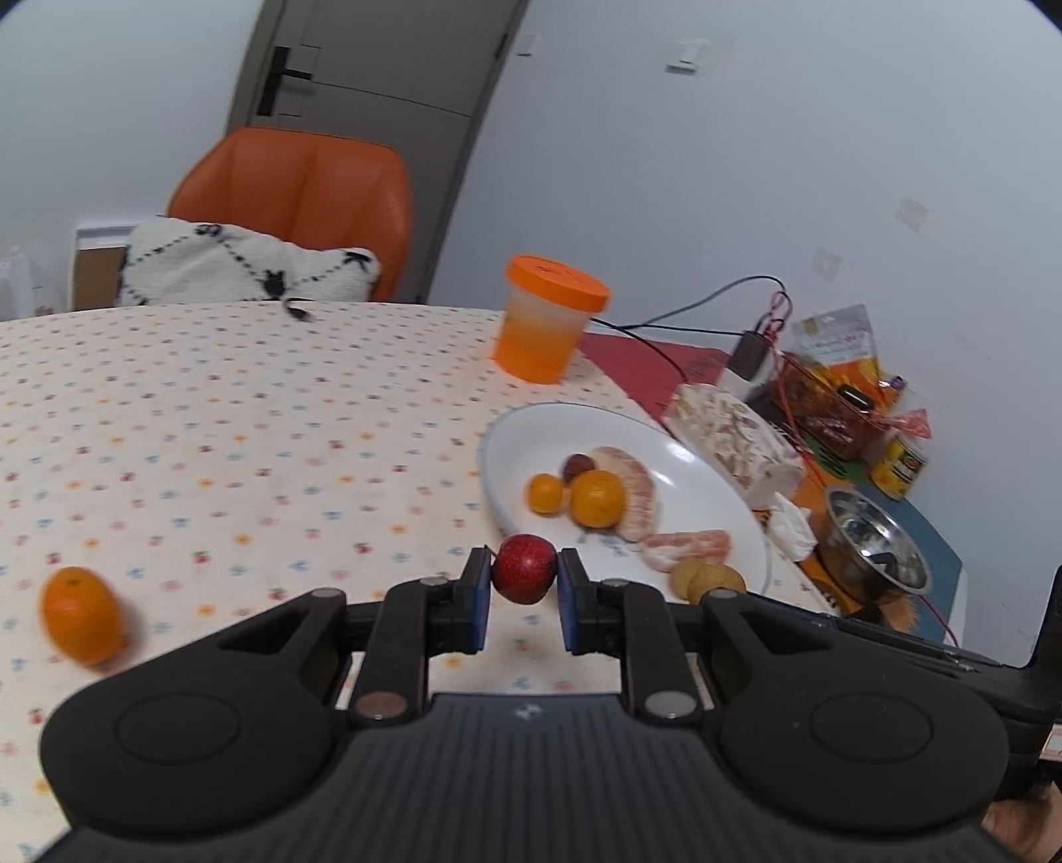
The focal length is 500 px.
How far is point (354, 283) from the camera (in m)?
0.745
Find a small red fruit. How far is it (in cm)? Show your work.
Pixel: (524, 569)
Edge pixels: (517, 603), (533, 535)
Apparent span = √((533 − 517)² + (603 − 535)²) = 70 px
Actual span ≈ 2.2 cm
Depth = focal length × actual span ÷ apparent span = 500 × 2.2 ÷ 70 = 15.7 cm
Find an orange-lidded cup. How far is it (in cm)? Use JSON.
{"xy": [547, 326], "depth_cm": 44.9}
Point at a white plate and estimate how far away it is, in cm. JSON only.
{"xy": [504, 441], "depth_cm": 32.0}
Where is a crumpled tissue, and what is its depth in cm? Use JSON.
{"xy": [789, 524], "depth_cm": 36.6}
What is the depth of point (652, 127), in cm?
98.5
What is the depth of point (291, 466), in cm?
27.8
